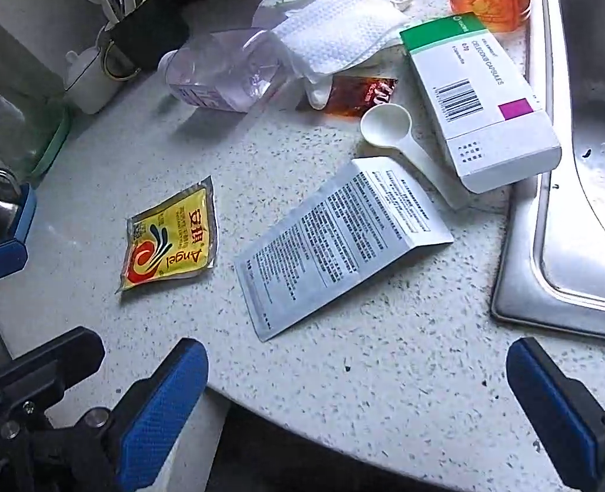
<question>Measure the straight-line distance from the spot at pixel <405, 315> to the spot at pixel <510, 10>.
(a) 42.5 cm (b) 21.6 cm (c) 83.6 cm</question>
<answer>(b) 21.6 cm</answer>
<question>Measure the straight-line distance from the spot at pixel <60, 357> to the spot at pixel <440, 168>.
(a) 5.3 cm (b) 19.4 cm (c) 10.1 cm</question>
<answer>(b) 19.4 cm</answer>
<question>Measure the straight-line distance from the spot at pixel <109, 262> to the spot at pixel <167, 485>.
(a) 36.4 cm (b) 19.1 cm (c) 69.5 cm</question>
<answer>(b) 19.1 cm</answer>
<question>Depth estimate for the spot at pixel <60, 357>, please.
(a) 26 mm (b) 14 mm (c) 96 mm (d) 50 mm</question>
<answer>(c) 96 mm</answer>
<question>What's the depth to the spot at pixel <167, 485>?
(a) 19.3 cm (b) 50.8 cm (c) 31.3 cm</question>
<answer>(a) 19.3 cm</answer>
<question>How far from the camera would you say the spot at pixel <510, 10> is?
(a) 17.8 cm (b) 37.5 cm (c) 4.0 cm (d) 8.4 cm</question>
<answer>(a) 17.8 cm</answer>
